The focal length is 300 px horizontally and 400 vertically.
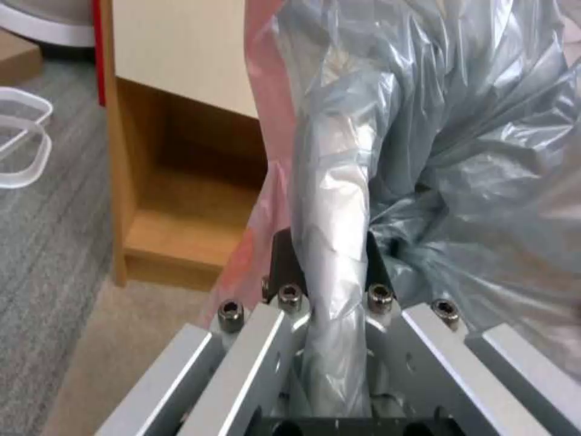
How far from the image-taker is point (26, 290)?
43.7cm

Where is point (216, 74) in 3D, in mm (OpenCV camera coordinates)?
(-84, -124, 338)

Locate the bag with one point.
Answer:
(423,134)

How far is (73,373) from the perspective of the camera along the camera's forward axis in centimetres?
38.9

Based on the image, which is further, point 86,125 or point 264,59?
point 86,125

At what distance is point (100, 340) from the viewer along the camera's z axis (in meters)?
0.42

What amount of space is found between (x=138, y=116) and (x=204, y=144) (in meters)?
0.26

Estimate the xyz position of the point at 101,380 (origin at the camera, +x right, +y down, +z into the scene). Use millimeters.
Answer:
(-251, 162, 394)

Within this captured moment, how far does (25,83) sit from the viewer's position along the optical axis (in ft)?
2.46

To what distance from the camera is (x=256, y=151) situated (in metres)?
0.73

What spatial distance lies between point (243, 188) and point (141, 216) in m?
0.21

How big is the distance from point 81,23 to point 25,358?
29.26 inches

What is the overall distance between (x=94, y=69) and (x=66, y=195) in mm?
473

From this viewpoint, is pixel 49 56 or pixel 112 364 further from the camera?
pixel 49 56

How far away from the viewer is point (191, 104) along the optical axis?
0.65 metres

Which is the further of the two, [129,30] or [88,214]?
[88,214]

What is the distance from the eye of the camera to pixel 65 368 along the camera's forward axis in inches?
15.36

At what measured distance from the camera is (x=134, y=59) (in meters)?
0.32
